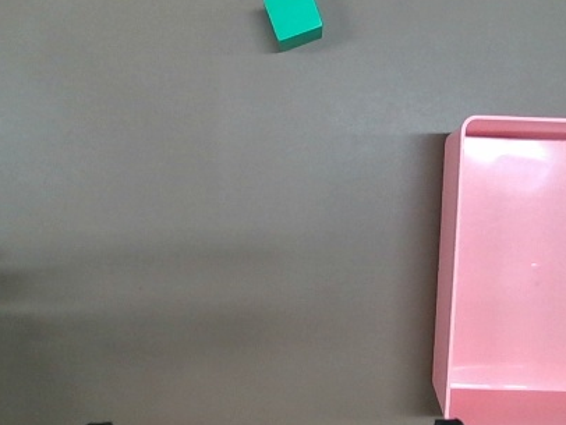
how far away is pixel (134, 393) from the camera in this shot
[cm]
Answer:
64.5 centimetres or so.
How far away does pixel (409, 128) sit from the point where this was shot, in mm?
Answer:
602 millimetres.
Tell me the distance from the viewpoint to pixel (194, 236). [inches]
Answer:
It's 24.6 inches away.
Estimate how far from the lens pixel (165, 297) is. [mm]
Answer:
Pixel (165, 297) sits about 634 millimetres away.
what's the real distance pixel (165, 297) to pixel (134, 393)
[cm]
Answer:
Best guess: 12.4 centimetres.
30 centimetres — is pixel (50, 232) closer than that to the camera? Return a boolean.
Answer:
False
